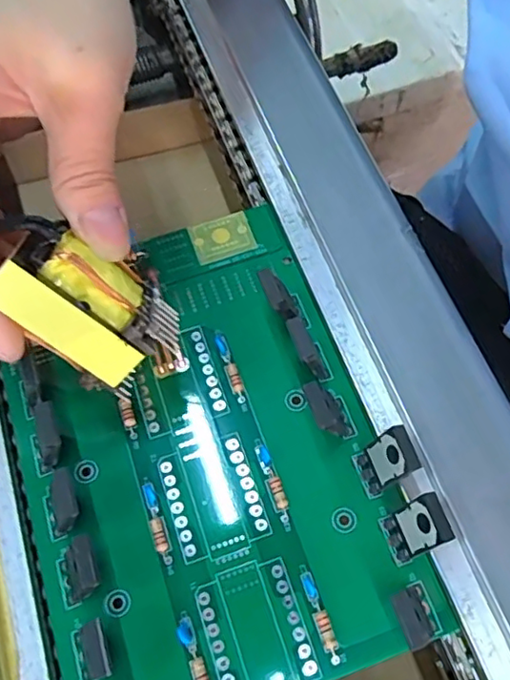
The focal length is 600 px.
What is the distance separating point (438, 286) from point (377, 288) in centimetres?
2.3

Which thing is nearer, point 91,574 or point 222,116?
point 91,574

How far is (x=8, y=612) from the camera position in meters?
0.183

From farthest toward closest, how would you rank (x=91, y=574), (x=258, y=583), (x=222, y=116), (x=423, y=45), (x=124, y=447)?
(x=423, y=45) > (x=222, y=116) > (x=124, y=447) > (x=258, y=583) > (x=91, y=574)

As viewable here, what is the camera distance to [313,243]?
0.241 meters

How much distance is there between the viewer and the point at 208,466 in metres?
0.210

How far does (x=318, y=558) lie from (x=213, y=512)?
3.9cm

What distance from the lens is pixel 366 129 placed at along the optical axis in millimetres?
668

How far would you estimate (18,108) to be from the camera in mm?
178

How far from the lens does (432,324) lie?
8.68 inches

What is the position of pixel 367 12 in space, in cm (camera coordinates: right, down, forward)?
(12.4, -35.9, 67.8)

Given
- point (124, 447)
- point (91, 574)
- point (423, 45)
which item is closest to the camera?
point (91, 574)

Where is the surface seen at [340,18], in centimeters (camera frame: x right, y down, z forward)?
(9.5, -35.3, 67.9)

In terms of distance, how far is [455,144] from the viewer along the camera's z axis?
734mm

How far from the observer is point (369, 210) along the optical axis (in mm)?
243

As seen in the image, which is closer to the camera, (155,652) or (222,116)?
(155,652)

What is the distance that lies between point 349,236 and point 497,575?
0.134 metres

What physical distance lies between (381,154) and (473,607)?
62.1cm

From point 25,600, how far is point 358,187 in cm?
19.7

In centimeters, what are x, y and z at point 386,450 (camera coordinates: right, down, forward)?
(4.2, 3.6, 18.9)

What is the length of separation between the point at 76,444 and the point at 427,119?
61.2 centimetres

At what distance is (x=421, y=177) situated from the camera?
772 millimetres

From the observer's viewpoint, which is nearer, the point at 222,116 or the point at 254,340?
the point at 254,340
